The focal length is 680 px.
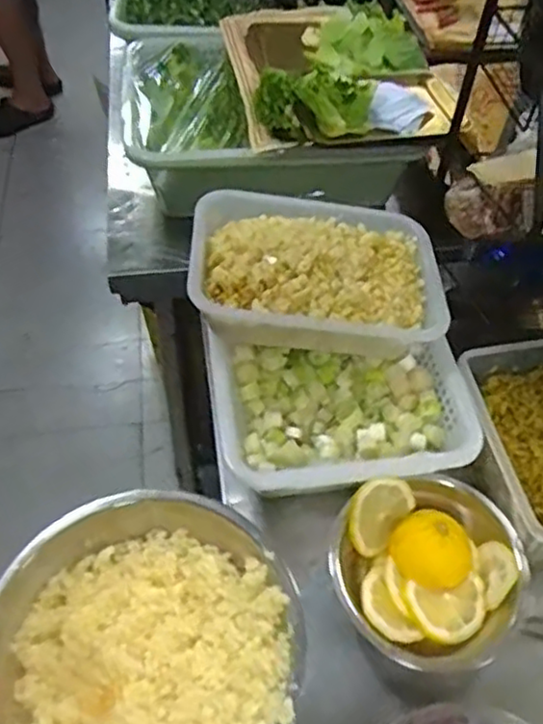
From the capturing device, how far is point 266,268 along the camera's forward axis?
634 millimetres

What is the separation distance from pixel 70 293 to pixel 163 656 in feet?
4.824

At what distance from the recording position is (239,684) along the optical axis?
0.421 m

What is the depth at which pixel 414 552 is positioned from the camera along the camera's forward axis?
1.948ft

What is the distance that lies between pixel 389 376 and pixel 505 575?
20.7 cm

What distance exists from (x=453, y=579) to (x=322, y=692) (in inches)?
5.53

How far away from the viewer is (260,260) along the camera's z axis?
64.2 centimetres

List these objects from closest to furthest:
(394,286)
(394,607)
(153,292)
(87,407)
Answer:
(394,607) < (394,286) < (153,292) < (87,407)

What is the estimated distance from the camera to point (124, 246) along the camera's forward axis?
862 mm

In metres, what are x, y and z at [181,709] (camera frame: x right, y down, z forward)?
(-0.051, 0.198, 0.414)

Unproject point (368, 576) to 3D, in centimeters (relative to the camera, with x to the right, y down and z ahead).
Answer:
(8.5, 18.5, 60.7)

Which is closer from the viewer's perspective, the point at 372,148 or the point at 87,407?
the point at 372,148

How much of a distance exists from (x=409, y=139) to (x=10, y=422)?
1136mm

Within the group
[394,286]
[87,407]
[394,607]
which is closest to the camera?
[394,607]

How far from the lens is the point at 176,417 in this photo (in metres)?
1.126

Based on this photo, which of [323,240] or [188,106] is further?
[188,106]

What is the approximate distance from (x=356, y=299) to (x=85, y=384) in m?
1.134

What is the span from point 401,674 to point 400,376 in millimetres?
262

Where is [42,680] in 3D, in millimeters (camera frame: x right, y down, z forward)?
(-136, 190, 437)

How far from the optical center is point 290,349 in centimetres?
69.4

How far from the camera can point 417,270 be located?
69.7cm

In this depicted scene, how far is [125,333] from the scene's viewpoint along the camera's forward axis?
1.724 meters

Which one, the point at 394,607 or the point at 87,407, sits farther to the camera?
the point at 87,407
